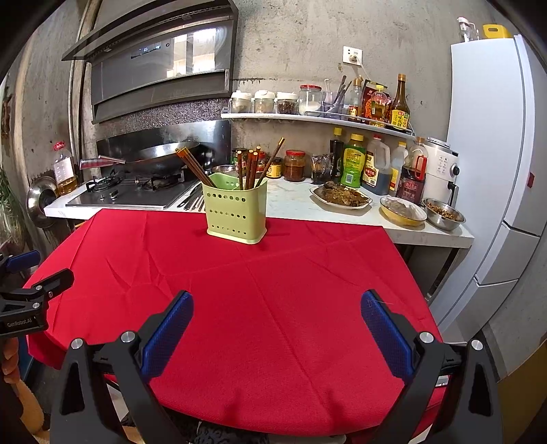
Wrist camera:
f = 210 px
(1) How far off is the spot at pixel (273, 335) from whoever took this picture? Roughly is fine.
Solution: 29 centimeters
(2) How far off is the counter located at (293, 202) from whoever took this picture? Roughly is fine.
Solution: 71 centimeters
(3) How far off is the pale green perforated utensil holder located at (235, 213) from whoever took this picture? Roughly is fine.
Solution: 46 centimeters
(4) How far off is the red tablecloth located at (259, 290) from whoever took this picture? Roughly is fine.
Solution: 37 centimeters
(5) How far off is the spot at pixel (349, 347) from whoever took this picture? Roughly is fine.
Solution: 27 centimeters
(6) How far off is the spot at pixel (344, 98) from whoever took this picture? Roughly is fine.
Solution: 69 centimeters
